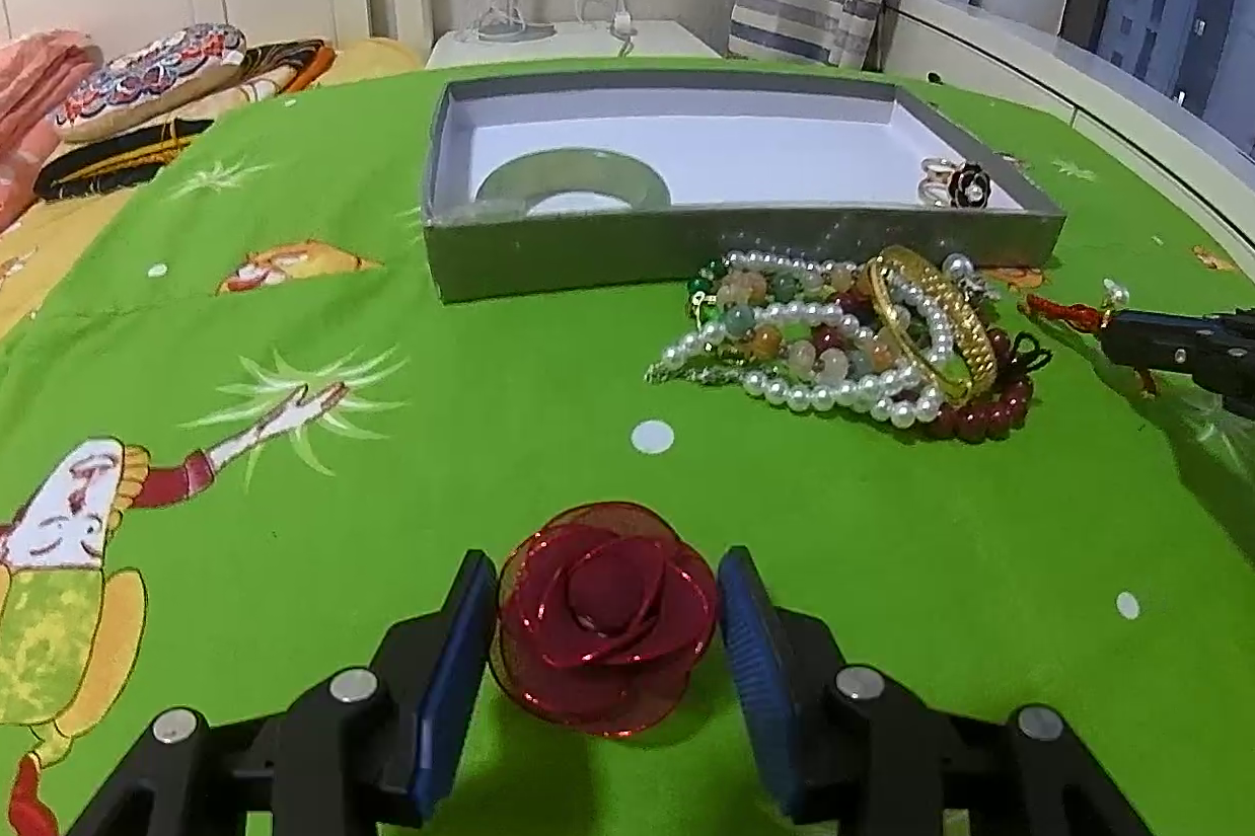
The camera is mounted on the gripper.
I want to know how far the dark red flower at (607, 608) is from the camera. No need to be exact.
4 inches
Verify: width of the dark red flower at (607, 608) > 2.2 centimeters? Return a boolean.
True
